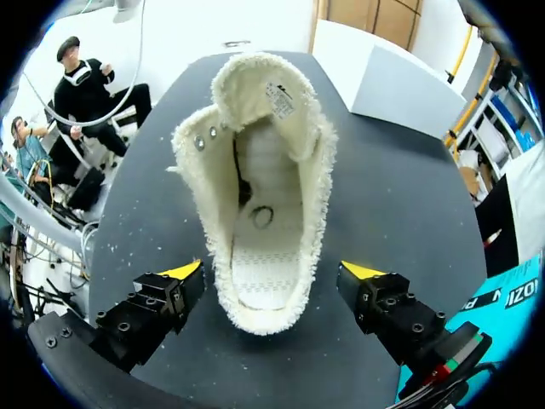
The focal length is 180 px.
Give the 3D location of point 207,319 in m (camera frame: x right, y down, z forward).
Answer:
(-0.057, 0.106, 0.128)

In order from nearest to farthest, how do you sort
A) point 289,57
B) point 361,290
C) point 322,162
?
point 361,290, point 322,162, point 289,57

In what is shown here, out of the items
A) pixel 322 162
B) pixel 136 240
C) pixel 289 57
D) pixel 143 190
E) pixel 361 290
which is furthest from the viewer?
pixel 289 57

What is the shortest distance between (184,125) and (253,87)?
0.06m

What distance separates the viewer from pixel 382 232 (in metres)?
0.17

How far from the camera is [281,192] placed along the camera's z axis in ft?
0.59

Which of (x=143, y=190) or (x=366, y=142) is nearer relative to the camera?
(x=143, y=190)

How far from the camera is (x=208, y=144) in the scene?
4.60 inches

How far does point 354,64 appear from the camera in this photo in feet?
0.72

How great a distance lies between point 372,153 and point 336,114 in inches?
3.71

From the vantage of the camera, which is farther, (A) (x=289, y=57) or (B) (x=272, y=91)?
(A) (x=289, y=57)

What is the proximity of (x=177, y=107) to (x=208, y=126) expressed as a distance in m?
0.24

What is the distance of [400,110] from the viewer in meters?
0.25

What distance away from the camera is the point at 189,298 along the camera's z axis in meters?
0.08

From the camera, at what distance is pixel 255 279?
0.14m

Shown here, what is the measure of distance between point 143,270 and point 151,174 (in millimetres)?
125

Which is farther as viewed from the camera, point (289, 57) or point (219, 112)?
point (289, 57)

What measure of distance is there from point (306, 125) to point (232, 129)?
70 millimetres

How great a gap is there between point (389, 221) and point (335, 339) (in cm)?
14.2

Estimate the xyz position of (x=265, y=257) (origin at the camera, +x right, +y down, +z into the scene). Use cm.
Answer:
(-0.6, 4.8, 14.8)

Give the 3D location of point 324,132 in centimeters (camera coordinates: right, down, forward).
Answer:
(3.0, -3.9, 9.4)

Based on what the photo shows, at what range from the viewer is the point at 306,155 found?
11.4 cm

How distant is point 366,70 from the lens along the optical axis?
0.20 meters
